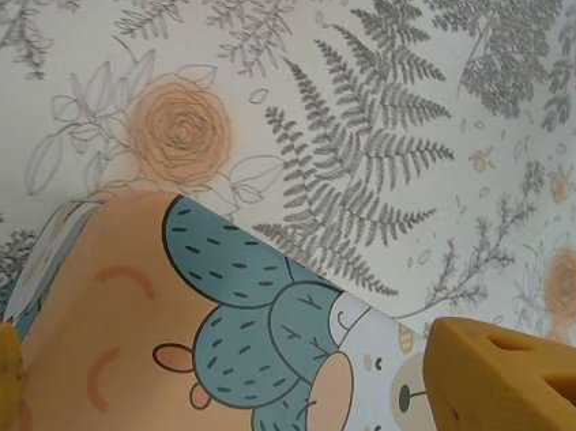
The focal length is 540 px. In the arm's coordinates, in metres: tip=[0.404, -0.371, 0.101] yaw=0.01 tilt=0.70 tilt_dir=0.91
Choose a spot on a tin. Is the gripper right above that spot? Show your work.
Tin: pixel (192, 284)
Going straight down, the gripper lands at: (191, 330)
Gap right in the picture ≈ 0.002 m
Gap up in the picture ≈ 0.008 m
Picture right, in the arm's axes = (cos(yaw), sin(yaw)) = (cos(0.01), sin(0.01)) = (1.000, 0.010)
Picture up, in the arm's axes = (-sin(yaw), cos(yaw)) = (-0.010, 1.000)
Move = gap right × picture right + gap up × picture up = 0.002 × (1.000, 0.010) + 0.008 × (-0.010, 1.000) = (0.002, 0.008) m
Target = tip + move = (0.404, -0.371) + (0.002, 0.008) = (0.406, -0.363) m
Length of the move = √(0.002² + 0.008²) = 0.008 m
Lined up (within 0.02 m)? 0.008 < 0.02, so yes
